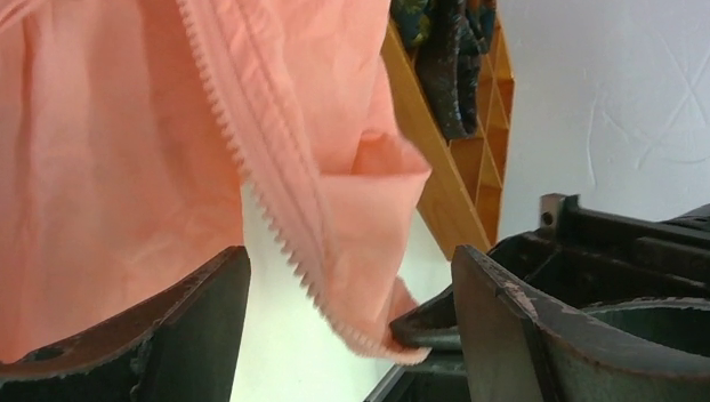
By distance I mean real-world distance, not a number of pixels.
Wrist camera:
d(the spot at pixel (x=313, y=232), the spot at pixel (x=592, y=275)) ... 0.12 m
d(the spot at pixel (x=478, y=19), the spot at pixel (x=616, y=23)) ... 0.28 m
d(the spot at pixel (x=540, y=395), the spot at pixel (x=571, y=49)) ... 0.60 m
